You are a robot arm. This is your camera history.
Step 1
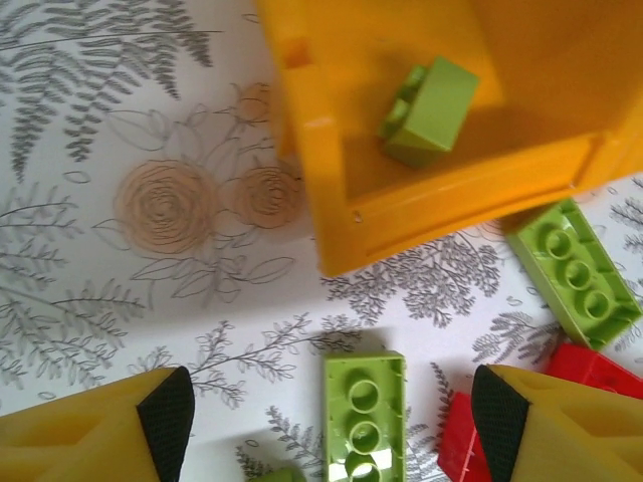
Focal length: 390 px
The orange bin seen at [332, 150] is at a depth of 0.098m.
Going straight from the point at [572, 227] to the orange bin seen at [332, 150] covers 0.137m.
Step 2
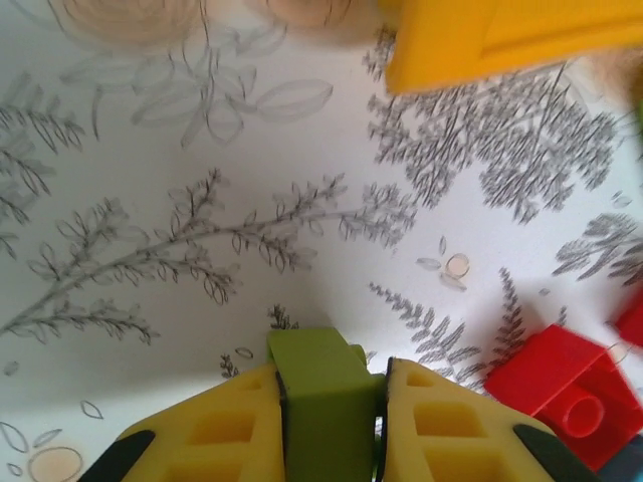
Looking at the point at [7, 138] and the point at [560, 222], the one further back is the point at [560, 222].
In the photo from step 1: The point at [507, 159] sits 0.136m from the camera.
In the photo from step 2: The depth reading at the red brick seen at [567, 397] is 0.109m.
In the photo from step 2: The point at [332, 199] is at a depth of 0.108m.
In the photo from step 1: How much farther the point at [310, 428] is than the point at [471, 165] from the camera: 0.027m.
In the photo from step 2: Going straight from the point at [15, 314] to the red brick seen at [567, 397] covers 0.149m.
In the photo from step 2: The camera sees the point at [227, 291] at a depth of 0.107m.
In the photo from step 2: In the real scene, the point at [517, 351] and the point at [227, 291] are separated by 0.096m, point to point.
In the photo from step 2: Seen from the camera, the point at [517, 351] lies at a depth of 0.129m.
